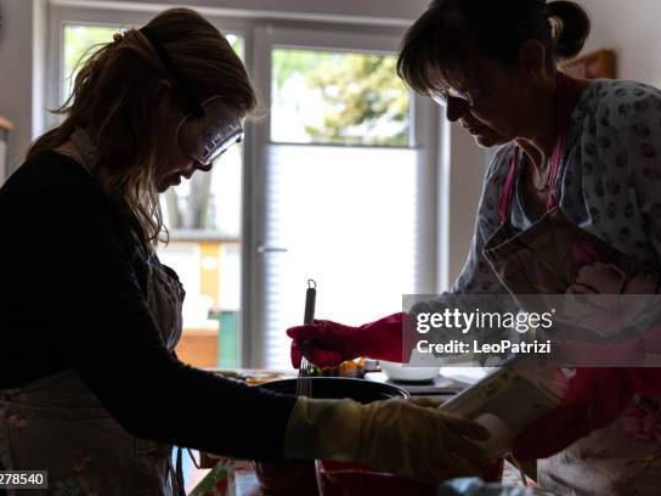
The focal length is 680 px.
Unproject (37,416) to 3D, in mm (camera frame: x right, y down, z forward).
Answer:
(-386, 222, 899)

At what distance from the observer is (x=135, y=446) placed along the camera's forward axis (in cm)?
94

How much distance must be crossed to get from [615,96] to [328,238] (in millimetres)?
2144

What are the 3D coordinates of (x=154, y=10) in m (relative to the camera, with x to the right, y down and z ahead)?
(-0.73, -0.99, 2.85)

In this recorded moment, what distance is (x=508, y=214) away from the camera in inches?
46.7

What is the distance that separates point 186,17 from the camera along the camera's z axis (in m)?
0.98

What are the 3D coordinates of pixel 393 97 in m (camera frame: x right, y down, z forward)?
(0.29, -0.69, 3.14)

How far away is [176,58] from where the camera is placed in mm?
947

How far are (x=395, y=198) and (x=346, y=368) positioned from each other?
1285mm

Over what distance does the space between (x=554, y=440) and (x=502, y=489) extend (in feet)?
0.66

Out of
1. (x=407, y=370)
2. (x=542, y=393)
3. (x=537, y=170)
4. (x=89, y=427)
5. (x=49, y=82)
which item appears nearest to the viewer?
(x=542, y=393)

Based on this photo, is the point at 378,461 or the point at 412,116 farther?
the point at 412,116

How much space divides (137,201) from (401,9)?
228 cm

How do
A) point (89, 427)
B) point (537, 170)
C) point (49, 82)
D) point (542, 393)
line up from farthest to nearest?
1. point (49, 82)
2. point (537, 170)
3. point (89, 427)
4. point (542, 393)

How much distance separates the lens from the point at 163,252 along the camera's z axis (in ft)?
10.2

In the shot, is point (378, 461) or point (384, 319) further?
point (384, 319)

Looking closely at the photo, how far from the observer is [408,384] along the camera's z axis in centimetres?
198

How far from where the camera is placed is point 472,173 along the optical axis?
3.00 m

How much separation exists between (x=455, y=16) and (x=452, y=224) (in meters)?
2.04

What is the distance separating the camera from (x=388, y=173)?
10.2ft

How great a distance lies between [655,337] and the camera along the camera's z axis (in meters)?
0.77

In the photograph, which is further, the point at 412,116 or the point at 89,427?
the point at 412,116

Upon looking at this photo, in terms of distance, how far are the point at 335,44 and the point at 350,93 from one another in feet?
0.73
